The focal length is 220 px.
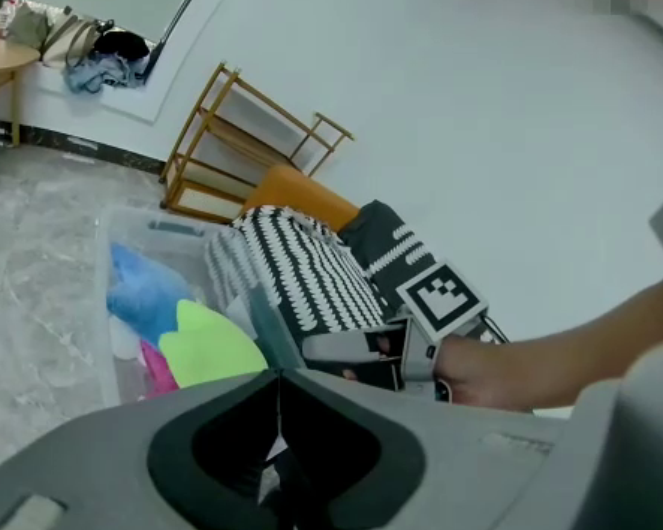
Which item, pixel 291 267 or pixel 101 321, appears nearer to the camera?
pixel 101 321

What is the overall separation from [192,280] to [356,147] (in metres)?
1.197

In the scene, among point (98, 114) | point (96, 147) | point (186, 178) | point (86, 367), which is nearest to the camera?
point (86, 367)

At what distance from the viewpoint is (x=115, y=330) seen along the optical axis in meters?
0.423

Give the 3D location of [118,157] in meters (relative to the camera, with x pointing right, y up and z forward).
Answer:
(-1.076, 0.571, 0.785)

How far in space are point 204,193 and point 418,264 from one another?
106.7 centimetres

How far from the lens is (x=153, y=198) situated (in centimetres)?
88.9

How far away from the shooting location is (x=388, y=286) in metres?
1.069

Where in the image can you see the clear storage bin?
[139, 235]

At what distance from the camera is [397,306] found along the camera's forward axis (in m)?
1.033

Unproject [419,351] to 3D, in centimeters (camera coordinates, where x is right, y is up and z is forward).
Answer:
(8.1, -7.6, 19.9)

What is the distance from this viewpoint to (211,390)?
0.076 meters

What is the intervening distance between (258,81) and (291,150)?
1.672 feet

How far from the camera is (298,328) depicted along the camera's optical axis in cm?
58.9

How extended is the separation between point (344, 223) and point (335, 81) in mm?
903

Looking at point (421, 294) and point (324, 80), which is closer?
point (421, 294)

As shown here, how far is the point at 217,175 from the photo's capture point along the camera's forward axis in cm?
120.6

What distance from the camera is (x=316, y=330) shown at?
58.3 cm
